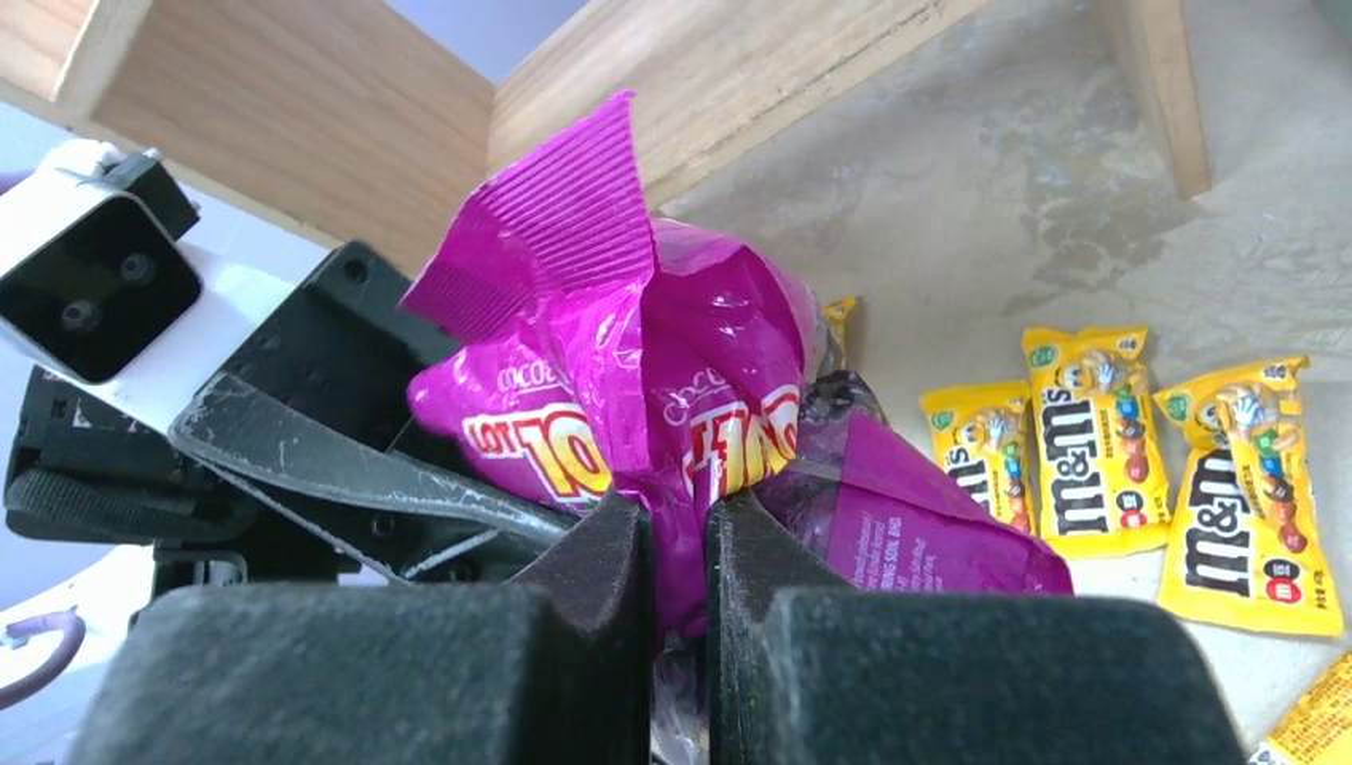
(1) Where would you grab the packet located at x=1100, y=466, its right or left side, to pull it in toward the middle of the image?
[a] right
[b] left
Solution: b
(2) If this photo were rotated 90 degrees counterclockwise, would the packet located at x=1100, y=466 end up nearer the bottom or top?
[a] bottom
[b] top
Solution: b
